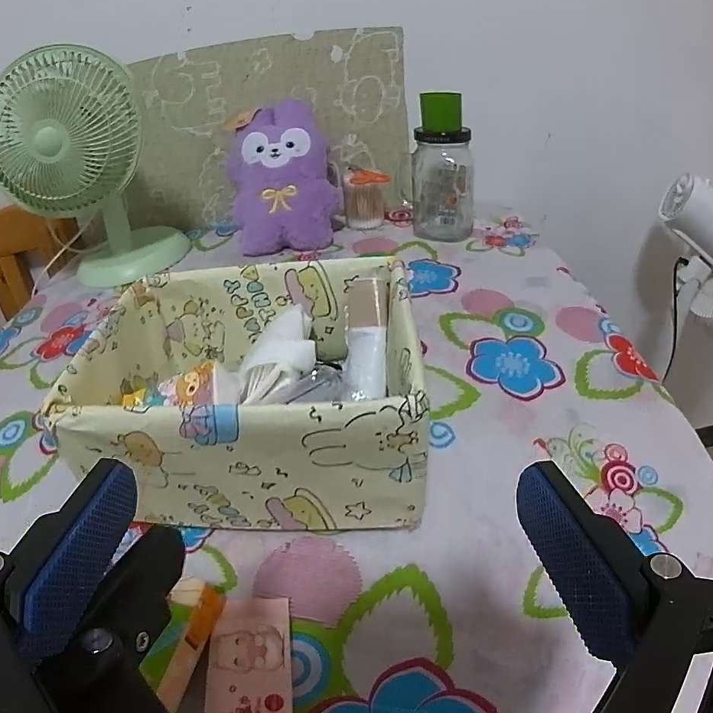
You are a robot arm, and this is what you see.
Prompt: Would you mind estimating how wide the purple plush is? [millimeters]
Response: 122

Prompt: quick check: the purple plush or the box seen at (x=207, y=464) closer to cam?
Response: box

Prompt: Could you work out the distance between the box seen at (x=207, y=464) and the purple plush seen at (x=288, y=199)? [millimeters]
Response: 415

